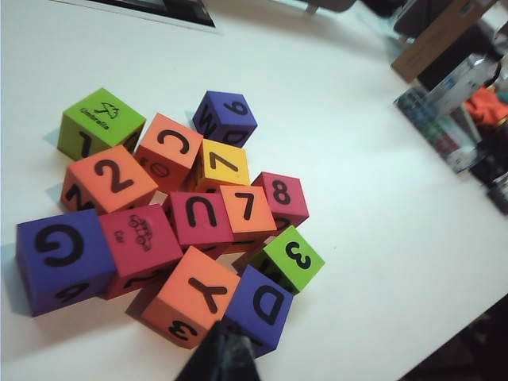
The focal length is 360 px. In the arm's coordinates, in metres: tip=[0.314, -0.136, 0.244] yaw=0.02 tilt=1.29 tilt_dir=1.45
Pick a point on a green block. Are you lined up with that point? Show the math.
Green block: pixel (294, 262)
Spot straight below the gripper: below the image
Gap right in the image ≈ 0.121 m
Gap up in the image ≈ 0.144 m
Image right, in the arm's axes = (cos(yaw), sin(yaw)) = (cos(0.02), sin(0.02)) = (1.000, 0.020)
Image up, in the arm's axes = (-sin(yaw), cos(yaw)) = (-0.020, 1.000)
Move = gap right * image right + gap up * image up = 0.121 * (1.000, 0.020) + 0.144 * (-0.020, 1.000) = (0.118, 0.146) m
Target = tip + move = (0.314, -0.136) + (0.118, 0.146) = (0.432, 0.010) m
Distance to move = sqrt(0.118^2 + 0.146^2) = 0.188 m
Lined up (within 0.02 m)? 0.188 >= 0.02, so no
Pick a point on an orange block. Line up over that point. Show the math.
Orange block: pixel (194, 297)
Spot straight below the gripper: below the image
Gap right in the image ≈ 0.032 m
Gap up in the image ≈ 0.088 m
Image right, in the arm's axes = (cos(yaw), sin(yaw)) = (cos(0.02), sin(0.02)) = (1.000, 0.020)
Image up, in the arm's axes = (-sin(yaw), cos(yaw)) = (-0.020, 1.000)
Move = gap right * image right + gap up * image up = 0.032 * (1.000, 0.020) + 0.088 * (-0.020, 1.000) = (0.030, 0.089) m
Target = tip + move = (0.314, -0.136) + (0.030, 0.089) = (0.344, -0.047) m
Distance to move = sqrt(0.030^2 + 0.089^2) = 0.094 m
Lined up already (within 0.02 m)? 0.094 >= 0.02, so no
